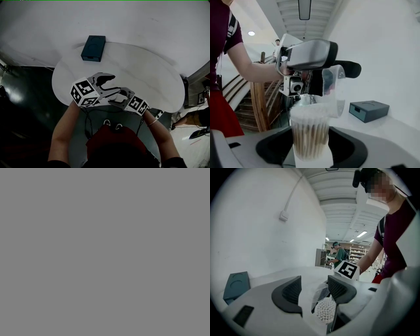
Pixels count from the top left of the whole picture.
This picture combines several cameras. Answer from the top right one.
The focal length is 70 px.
Checking: how far is pixel x=347, y=40 from my camera right now (inches)? No need to be exact.
Answer: 31
Say how far pixel x=305, y=78 is from pixel x=267, y=46. Give it in inches. No need to be exact.
Answer: 183
Judge whether the cotton swab container near x=309, y=131 lies more than 4 in away from the camera.
Answer: No
Depth estimate for pixel x=267, y=46, please. Give it in inches. No need to be exact.
Answer: 124
In three-dimensional space, how far apart are pixel x=320, y=34 and the cotton swab container near x=309, y=131 (inches)? No need to be exact.
Answer: 102
what is distance of pixel x=265, y=48 to the camera
Give it in inches. No need to be exact.
Answer: 121
Next, the distance between pixel x=289, y=39 and pixel x=347, y=40. Give it in inches. No need to be exact.
Answer: 37
